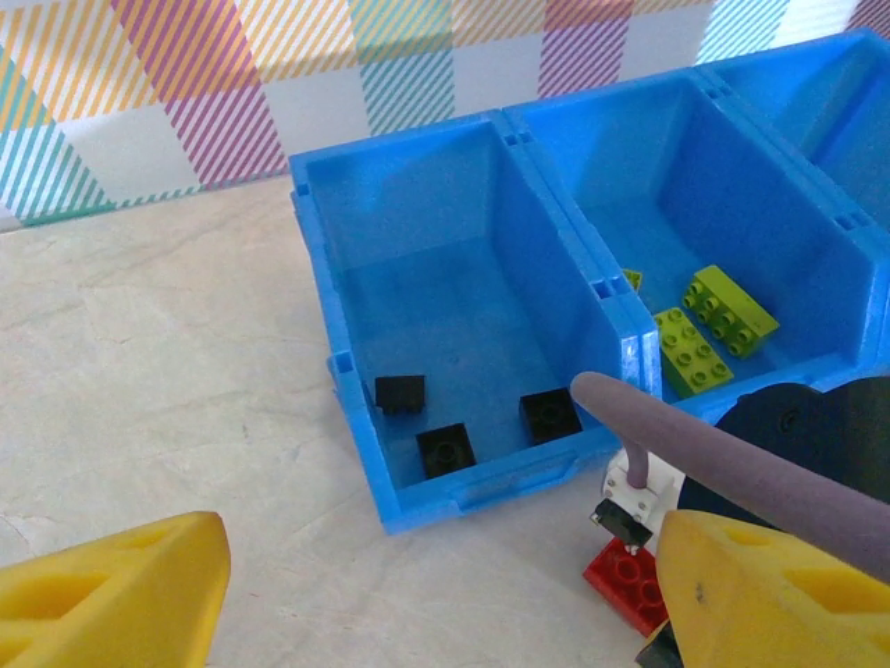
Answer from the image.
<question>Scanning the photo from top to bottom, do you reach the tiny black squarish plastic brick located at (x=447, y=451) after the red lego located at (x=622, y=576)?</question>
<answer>No.</answer>
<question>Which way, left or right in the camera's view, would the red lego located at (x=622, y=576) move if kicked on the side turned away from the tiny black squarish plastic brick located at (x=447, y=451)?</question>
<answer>Left.</answer>
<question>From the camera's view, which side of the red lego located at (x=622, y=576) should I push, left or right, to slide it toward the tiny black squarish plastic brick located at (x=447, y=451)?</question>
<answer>Right.</answer>
